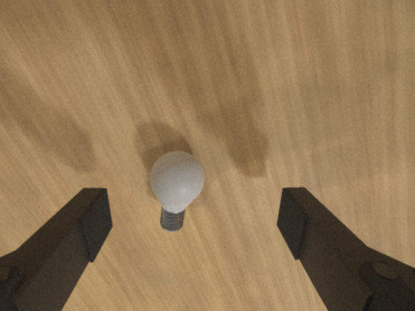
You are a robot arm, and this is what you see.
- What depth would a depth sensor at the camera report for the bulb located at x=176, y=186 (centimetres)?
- 8.8 centimetres
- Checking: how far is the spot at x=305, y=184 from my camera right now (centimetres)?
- 11.7 centimetres
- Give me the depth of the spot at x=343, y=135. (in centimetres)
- 10.7 centimetres
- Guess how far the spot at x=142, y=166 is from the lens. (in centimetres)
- 11.1 centimetres
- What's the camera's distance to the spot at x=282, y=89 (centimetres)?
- 9.9 centimetres
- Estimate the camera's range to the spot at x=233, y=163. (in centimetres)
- 11.2 centimetres
